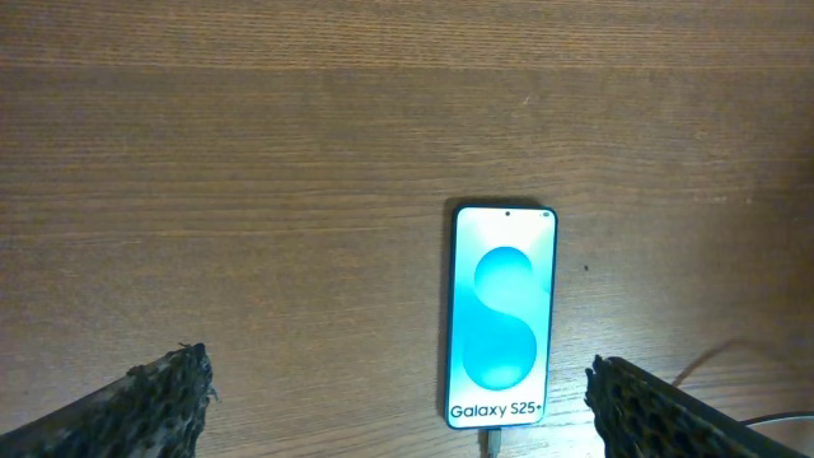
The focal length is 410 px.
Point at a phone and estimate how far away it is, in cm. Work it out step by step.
Pixel: (504, 237)
Edges: (497, 425), (505, 208)
Span in the image = √((505 - 497)² + (425 - 208)²) = 217 px
True span ≈ 15.5 cm
Distance = focal length × true span / span in the image = 410 × 15.5 / 217 = 29.3 cm
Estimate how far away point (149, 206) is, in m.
0.253
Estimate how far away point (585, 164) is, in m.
0.305
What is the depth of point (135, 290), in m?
0.255
